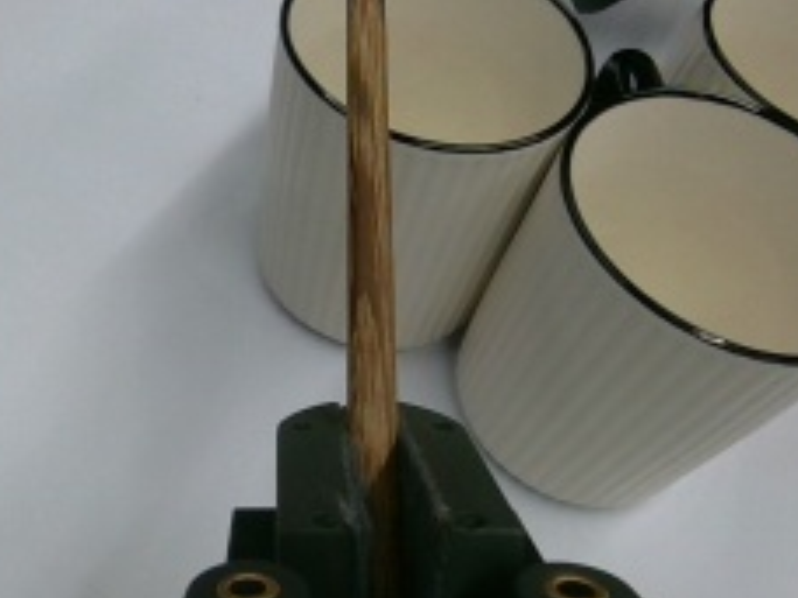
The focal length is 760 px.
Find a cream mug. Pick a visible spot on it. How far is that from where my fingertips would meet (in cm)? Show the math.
Where the fingertips would meet: pixel (362, 466), depth ≈ 11.4 cm
Cream mug: pixel (701, 281), depth ≈ 24.6 cm
Ahead = object depth - fingertip depth = 24.6 - 11.4 = 13.2 cm
Right of the fingertips ≈ 12.2 cm
Down from the fingertips ≈ -5.1 cm
Straight-line distance = √(ahead² + right² + down²) = √(13.2² + 12.2² + (-5.1)²) = 18.7 cm
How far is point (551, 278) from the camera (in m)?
0.19
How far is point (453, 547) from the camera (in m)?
0.07
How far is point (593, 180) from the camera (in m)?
0.22
